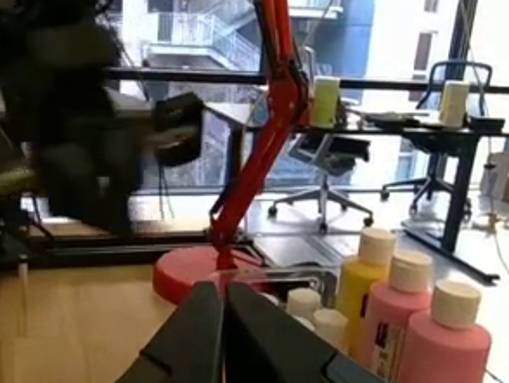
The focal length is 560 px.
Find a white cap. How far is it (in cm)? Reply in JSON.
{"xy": [454, 305], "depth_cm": 33.9}
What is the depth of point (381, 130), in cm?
265.3
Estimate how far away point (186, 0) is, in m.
3.425
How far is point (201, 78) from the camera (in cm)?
356.6
